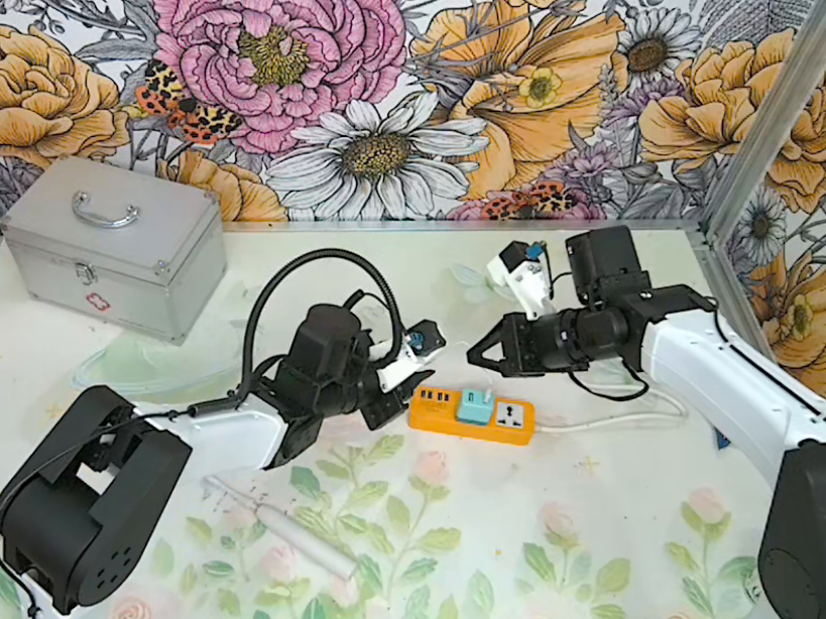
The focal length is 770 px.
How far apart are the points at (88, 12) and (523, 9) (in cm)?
56.3
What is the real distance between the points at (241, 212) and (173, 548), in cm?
57.1
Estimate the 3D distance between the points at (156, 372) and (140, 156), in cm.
34.0
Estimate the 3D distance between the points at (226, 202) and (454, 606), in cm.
69.9
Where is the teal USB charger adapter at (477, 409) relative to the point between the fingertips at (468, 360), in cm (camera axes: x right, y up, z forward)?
2.1, -6.5, 5.2
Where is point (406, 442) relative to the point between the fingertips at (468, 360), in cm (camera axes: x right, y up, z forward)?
-6.1, -11.4, 9.7
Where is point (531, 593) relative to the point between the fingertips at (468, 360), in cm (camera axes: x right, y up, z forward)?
6.6, -26.3, -2.4
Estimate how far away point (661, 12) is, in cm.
99.7
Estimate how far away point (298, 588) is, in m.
0.873
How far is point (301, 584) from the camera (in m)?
0.875
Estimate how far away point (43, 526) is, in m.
0.520
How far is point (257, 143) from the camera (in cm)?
115.5
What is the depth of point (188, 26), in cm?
100.3
